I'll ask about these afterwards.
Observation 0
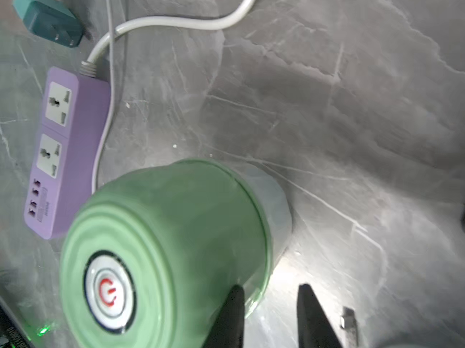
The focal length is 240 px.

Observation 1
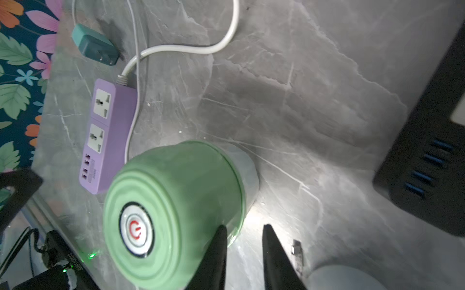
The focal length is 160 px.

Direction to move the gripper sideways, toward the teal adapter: left.
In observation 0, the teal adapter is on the left.
